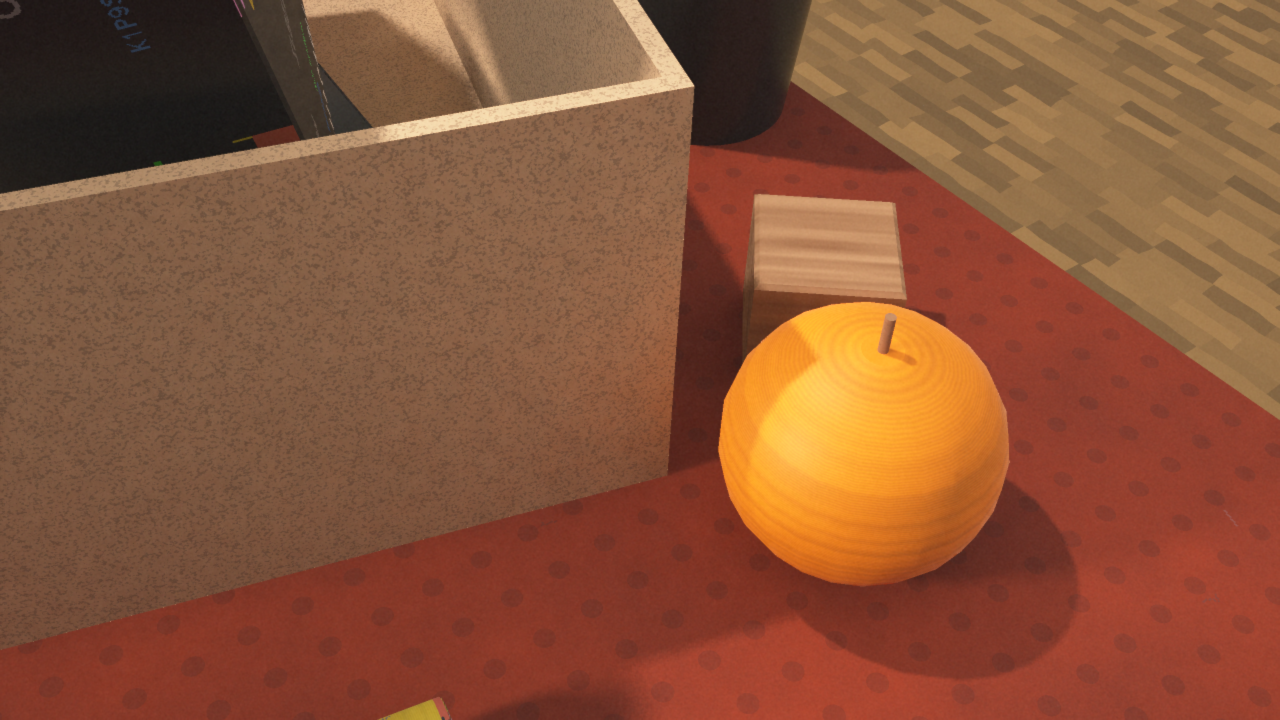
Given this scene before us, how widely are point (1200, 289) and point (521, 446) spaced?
4.729 feet

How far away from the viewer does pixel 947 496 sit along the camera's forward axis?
0.894 ft

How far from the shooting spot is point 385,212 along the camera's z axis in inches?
9.55

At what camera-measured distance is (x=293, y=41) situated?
277 mm

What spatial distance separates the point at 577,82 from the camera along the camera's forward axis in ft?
1.02

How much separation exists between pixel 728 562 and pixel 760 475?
0.04 metres

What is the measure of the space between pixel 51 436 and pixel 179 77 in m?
0.08

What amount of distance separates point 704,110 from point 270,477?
20.5cm

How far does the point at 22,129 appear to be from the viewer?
22.0 centimetres

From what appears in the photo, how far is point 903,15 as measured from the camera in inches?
77.85

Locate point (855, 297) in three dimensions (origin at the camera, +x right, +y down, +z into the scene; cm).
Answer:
(5.6, -1.6, 32.7)

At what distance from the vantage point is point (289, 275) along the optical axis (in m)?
0.24

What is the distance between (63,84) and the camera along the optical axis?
0.21 metres

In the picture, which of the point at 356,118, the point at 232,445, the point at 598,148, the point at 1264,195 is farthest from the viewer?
the point at 1264,195

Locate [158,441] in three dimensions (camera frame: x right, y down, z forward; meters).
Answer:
(-0.100, 0.017, 0.263)

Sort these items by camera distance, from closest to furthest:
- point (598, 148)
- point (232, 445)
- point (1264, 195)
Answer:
point (598, 148) < point (232, 445) < point (1264, 195)

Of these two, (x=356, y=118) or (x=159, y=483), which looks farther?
(x=356, y=118)

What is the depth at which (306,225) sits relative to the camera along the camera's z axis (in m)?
0.24

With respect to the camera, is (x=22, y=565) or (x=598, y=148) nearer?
(x=598, y=148)

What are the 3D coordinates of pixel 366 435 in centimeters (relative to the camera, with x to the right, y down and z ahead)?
(-6.1, 1.7, 28.3)

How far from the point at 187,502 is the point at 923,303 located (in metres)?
0.22

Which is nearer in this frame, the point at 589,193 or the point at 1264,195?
the point at 589,193

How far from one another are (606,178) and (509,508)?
0.10 metres
